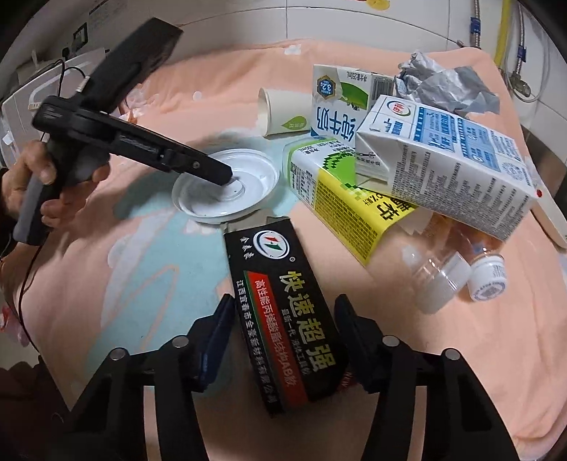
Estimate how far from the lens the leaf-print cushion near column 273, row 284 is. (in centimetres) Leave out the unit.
Not in the image
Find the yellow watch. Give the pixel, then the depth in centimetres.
Not in view
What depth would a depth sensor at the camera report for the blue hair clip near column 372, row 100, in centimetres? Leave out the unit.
No blue hair clip in view
